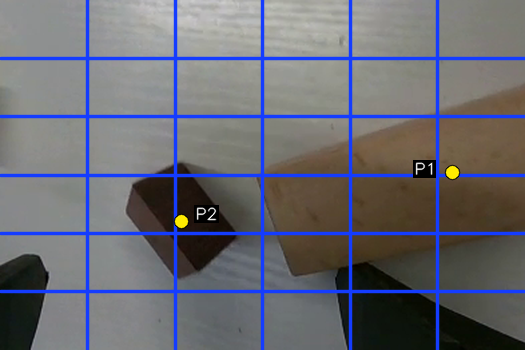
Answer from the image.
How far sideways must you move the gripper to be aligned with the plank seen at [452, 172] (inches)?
2.4 inches to the right
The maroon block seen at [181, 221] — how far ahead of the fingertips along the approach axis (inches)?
around 0.4 inches
